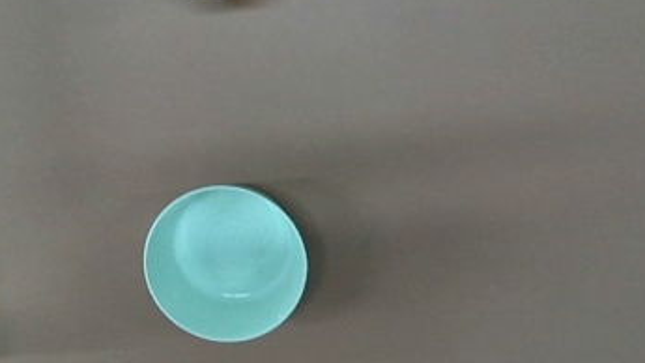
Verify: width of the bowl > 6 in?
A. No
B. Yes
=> A. No
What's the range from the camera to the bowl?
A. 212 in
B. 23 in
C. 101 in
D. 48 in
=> B. 23 in
